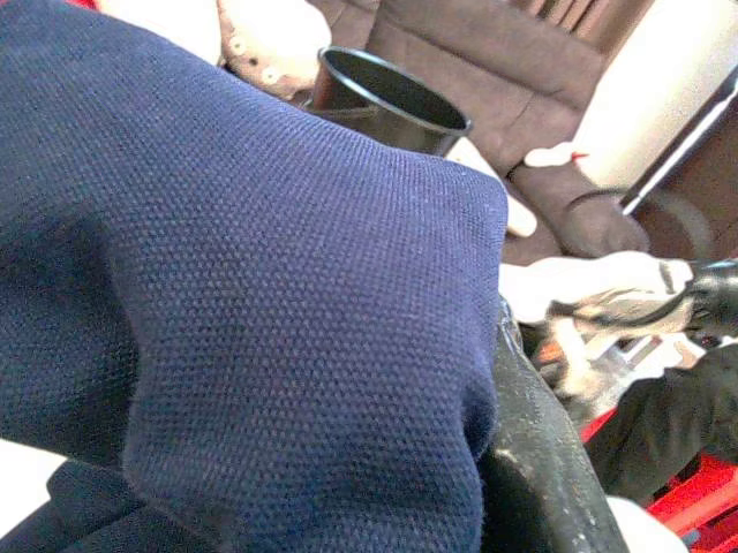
Input: Of the point at 678,468 and the navy garment at pixel 231,287, which has the smaller depth?
Output: navy garment at pixel 231,287
Input: Give the depth of the point at 622,279 relative to the camera. In millimeters, please. Leave out the unit.
Output: 337
Input: Under 25 millimeters from the camera, the point at 99,297? (Y/N)
Output: N
Input: Roughly how far is the point at 622,279 from the navy garment at pixel 231,287 in the actual scene (millimeters)? Leave out the unit.
Output: 341
Input: Tell me the distance from the viewpoint to the point at 59,19. In millimeters, please. Leave out the unit.
Output: 69
Input: If you measured straight from the point at 53,444 to the point at 99,297 with a ruler, what would you get (millimeters)? Leave out the unit.
Output: 21
Input: If I drew a straight line from the point at 360,163 to the point at 98,98, how long would it be (millimeters)? Leave out the unit.
Output: 36
